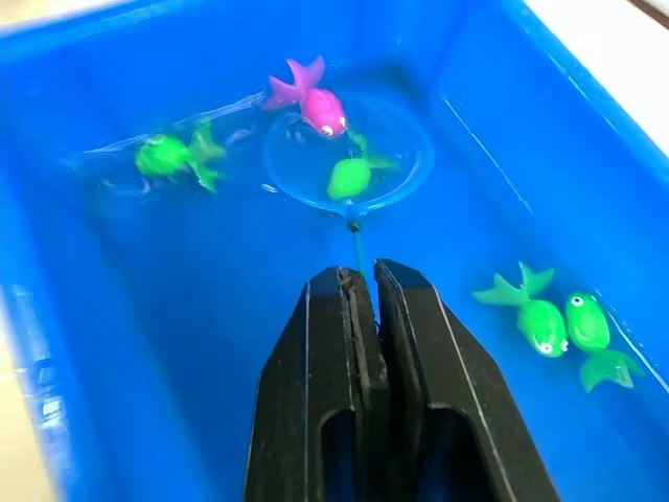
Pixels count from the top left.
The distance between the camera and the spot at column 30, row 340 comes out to 0.094 metres.
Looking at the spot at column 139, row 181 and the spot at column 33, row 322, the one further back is the spot at column 139, row 181.
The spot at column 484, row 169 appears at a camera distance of 0.185 metres.
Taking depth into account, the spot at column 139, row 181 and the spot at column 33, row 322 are 0.098 metres apart.
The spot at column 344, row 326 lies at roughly 0.067 metres from the camera.
